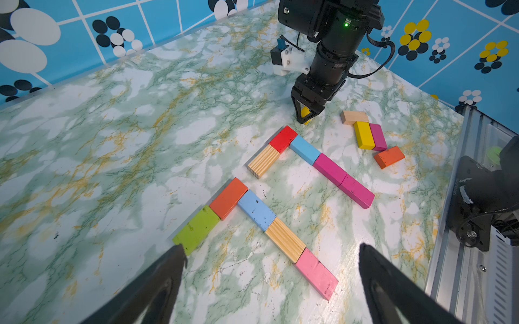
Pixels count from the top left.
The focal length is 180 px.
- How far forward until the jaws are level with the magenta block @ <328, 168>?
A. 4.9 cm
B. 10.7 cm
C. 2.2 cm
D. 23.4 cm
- D
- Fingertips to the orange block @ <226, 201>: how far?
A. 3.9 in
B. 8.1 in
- B
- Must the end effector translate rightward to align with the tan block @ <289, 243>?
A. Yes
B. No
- A
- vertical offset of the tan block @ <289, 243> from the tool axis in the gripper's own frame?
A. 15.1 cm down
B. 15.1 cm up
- A
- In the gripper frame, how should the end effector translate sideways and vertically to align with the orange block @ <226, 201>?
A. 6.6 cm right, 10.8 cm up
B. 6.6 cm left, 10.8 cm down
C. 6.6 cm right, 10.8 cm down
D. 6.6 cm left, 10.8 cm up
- B
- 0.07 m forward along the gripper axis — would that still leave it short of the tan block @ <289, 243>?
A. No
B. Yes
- B
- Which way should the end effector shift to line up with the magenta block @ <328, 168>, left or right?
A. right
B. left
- A
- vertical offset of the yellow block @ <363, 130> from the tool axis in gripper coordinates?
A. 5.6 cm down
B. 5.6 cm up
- A
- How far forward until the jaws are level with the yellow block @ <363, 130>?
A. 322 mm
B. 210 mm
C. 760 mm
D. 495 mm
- A
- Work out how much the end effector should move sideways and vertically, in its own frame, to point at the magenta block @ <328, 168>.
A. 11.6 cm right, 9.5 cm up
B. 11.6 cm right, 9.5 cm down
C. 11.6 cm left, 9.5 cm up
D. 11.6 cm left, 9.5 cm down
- B
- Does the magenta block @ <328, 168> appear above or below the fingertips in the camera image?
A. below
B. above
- B
